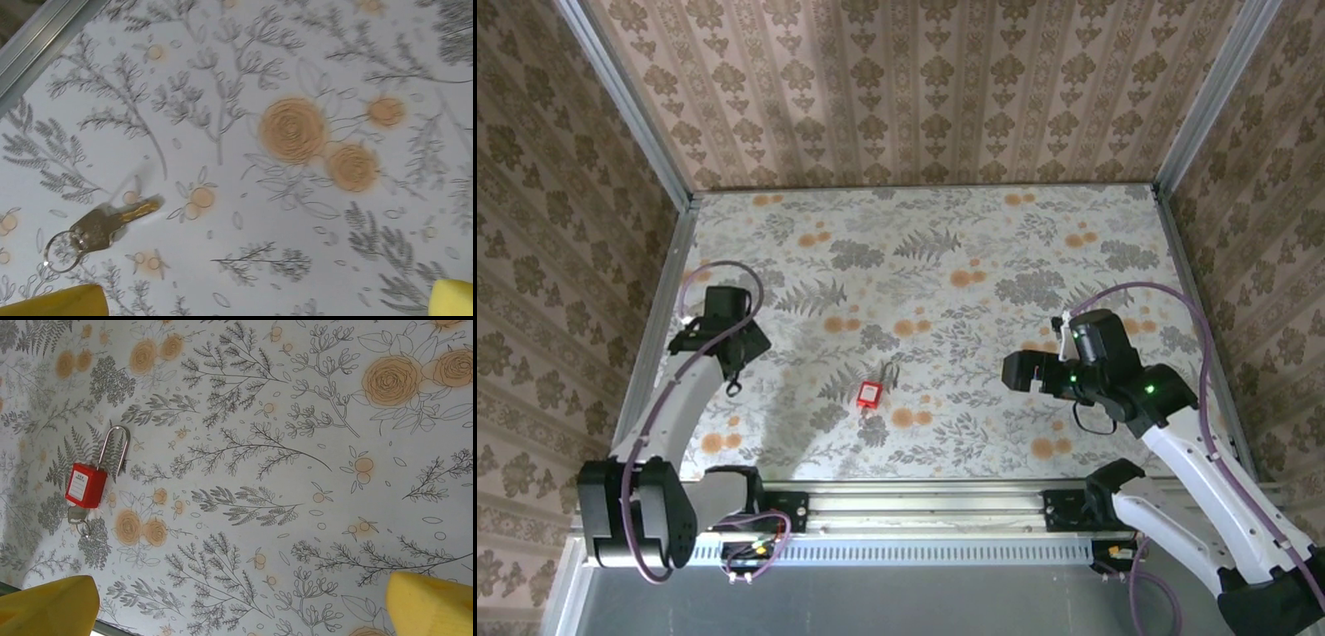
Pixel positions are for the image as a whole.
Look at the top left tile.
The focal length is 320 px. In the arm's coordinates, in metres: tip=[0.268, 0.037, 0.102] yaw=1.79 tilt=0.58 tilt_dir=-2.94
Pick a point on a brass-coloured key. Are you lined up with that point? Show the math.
Brass-coloured key: pixel (118, 219)
Where the gripper would land: (265, 260)
Offset right in the picture ≈ -0.085 m
Offset up in the picture ≈ 0.025 m
Picture right, in the arm's axes = (cos(yaw), sin(yaw)) = (cos(1.79), sin(1.79)) = (-0.217, 0.976)
Picture up, in the arm's axes = (-sin(yaw), cos(yaw)) = (-0.976, -0.217)
Move = offset right × picture right + offset up × picture up = -0.085 × (-0.217, 0.976) + 0.025 × (-0.976, -0.217) = (-0.006, -0.088) m
New position = tip + move = (0.268, 0.037) + (-0.006, -0.088) = (0.262, -0.051) m
Distance to move = √((-0.006)² + (-0.088)²) = 0.088 m
Lined up (within 0.02 m)? 0.088 ≥ 0.02, so no
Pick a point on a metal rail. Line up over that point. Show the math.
Metal rail: pixel (43, 32)
Where the gripper would land: (265, 260)
Offset right in the picture ≈ -0.139 m
Offset up in the picture ≈ 0.145 m
Picture right, in the arm's axes = (cos(yaw), sin(yaw)) = (cos(1.79), sin(1.79)) = (-0.217, 0.976)
Picture up, in the arm's axes = (-sin(yaw), cos(yaw)) = (-0.976, -0.217)
Move = offset right × picture right + offset up × picture up = -0.139 × (-0.217, 0.976) + 0.145 × (-0.976, -0.217) = (-0.111, -0.167) m
New position = tip + move = (0.268, 0.037) + (-0.111, -0.167) = (0.157, -0.130) m
Distance to move = √((-0.111)² + (-0.167)²) = 0.201 m
Already lined up (within 0.02 m)? 0.201 ≥ 0.02, so no
